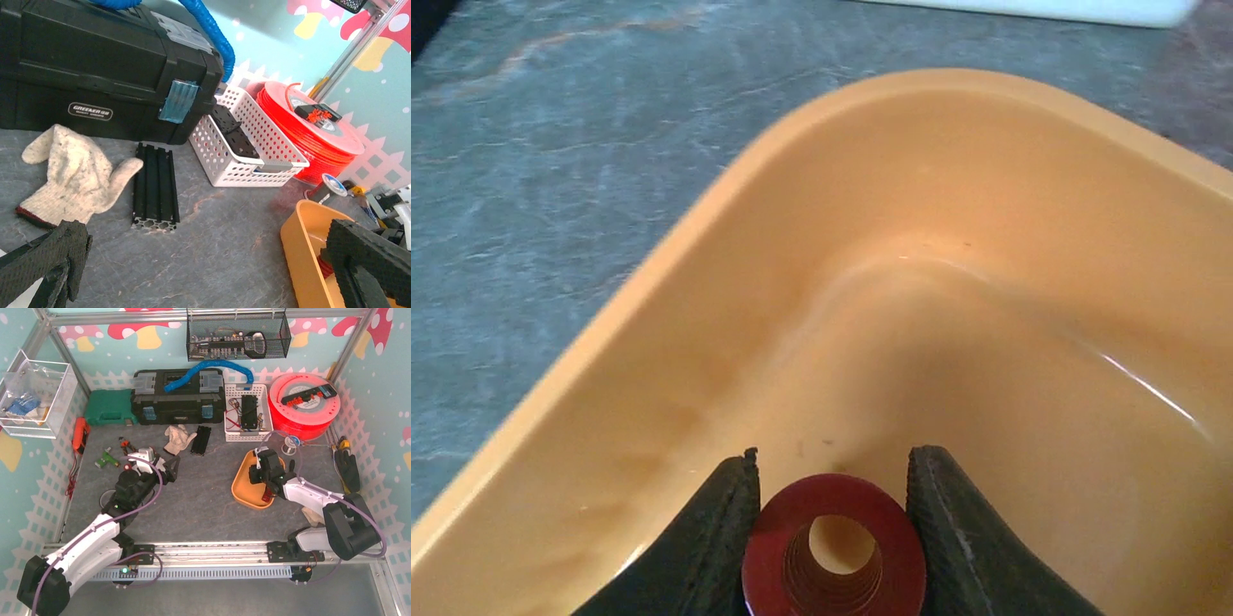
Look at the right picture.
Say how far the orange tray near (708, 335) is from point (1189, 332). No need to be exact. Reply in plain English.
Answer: They're about 116 mm apart.
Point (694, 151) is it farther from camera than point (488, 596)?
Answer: Yes
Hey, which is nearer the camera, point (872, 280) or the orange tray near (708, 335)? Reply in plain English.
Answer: The orange tray near (708, 335) is nearer the lens.
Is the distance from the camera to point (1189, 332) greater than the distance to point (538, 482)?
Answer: Yes
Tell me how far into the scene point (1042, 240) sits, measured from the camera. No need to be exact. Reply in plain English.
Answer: Somewhere near 127 mm.
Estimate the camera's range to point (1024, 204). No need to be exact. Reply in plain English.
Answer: Looks like 120 mm.
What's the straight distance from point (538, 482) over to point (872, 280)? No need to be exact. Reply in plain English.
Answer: About 100 mm apart.
